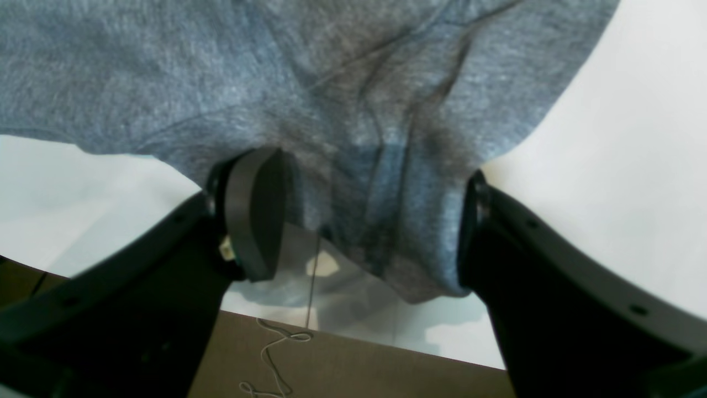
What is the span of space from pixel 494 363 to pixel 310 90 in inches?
7.31

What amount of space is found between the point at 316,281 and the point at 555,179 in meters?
0.13

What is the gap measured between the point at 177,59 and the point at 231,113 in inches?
1.06

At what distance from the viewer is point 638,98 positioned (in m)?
0.13

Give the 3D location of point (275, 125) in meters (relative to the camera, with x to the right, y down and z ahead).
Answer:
(-0.031, -0.029, 0.119)

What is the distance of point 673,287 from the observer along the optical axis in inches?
6.17

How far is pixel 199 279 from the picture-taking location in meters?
0.08

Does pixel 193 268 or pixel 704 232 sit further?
pixel 704 232

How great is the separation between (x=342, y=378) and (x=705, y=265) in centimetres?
123.7

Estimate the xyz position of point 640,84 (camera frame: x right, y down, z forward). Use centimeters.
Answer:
(12.0, -4.8, 12.5)

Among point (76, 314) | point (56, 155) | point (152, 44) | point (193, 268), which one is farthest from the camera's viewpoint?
point (56, 155)

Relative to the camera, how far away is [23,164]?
0.535 ft

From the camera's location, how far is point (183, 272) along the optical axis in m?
0.07

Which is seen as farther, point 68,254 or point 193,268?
point 68,254

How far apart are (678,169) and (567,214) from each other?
5.0 cm

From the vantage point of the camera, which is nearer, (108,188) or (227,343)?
(108,188)

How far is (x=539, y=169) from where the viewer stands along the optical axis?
0.14 metres

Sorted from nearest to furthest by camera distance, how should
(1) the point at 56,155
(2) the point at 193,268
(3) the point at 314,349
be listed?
(2) the point at 193,268 < (1) the point at 56,155 < (3) the point at 314,349

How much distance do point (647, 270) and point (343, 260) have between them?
15.8 centimetres

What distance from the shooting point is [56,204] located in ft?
0.56

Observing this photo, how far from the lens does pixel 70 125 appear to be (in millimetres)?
122

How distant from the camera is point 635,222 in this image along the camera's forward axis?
0.15 metres

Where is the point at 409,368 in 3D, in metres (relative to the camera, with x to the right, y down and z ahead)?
(0.205, 0.628, 1.124)
